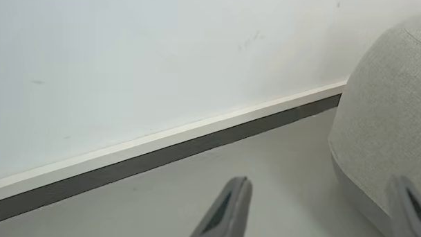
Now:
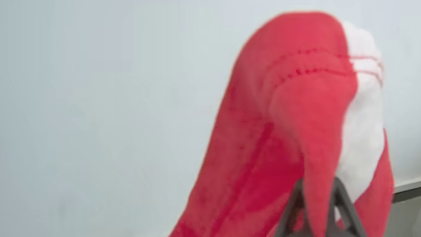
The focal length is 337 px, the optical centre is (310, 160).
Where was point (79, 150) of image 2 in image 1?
out of view
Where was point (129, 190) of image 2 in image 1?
out of view
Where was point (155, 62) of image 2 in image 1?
out of view
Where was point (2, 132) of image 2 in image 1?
out of view
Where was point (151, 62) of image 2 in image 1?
out of view
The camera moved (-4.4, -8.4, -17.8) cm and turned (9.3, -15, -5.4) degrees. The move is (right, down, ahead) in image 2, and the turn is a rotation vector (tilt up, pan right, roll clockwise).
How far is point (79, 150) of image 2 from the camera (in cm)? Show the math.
Same point in image 1: out of view, so can't triangulate
Depth by eye ≈ 49.7 cm
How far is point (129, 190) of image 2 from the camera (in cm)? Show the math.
Same point in image 1: out of view, so can't triangulate
Depth by eye ≈ 56.9 cm
